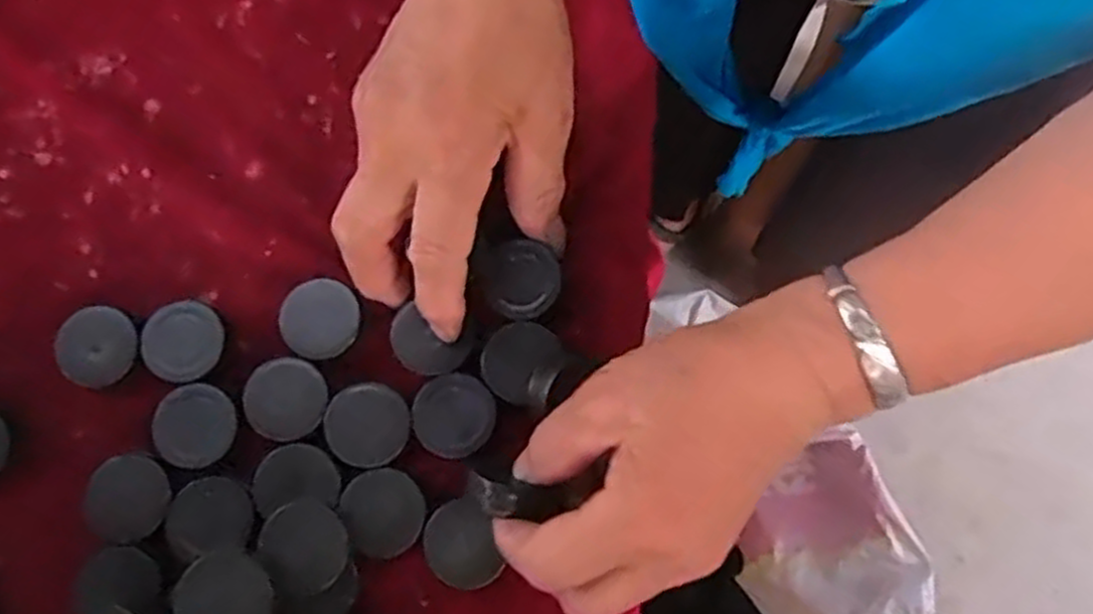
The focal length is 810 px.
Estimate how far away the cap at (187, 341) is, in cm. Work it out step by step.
Endpoints: (140, 341), (224, 341)
Real size ~ 3.4 cm
Size in the image = 224 - 140 = 84 px
Depth = focal length * real size / size in the image = 810 * 3.4 / 84 = 32.8 cm
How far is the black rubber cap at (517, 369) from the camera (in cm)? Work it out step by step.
Endpoints: (541, 325), (501, 399)
Real size ~ 3.3 cm
Size in the image = sqrt((541 - 501)**2 + (399 - 325)**2) = 84 px
Depth = focal length * real size / size in the image = 810 * 3.3 / 84 = 31.8 cm
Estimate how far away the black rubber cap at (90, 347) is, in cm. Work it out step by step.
Endpoints: (53, 347), (137, 347)
Real size ~ 3.4 cm
Size in the image = 137 - 53 = 84 px
Depth = focal length * real size / size in the image = 810 * 3.4 / 84 = 32.8 cm
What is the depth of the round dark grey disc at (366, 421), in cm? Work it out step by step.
Endpoints: (322, 426), (410, 426)
Real size ~ 3.4 cm
Size in the image = 410 - 322 = 88 px
Depth = focal length * real size / size in the image = 810 * 3.4 / 88 = 31.3 cm
